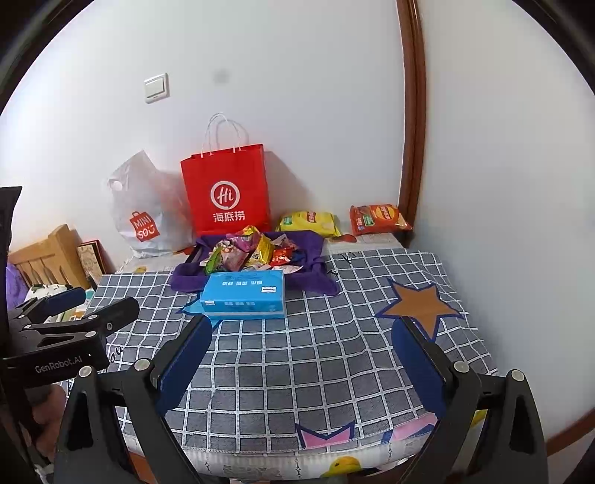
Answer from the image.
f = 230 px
Between the spot at pixel x=290, y=316 and the spot at pixel x=190, y=127, what's the distance?
Options: 609 millimetres | 307 millimetres
609 millimetres
How do the spot at pixel x=234, y=165 and the spot at pixel x=425, y=318 compare, which is closer to the camera?
Options: the spot at pixel x=234, y=165 | the spot at pixel x=425, y=318
the spot at pixel x=425, y=318
Give the depth of the spot at pixel x=154, y=319 relative to the camera.
Options: 407 millimetres | 44 millimetres | 193 millimetres | 92 millimetres
407 millimetres
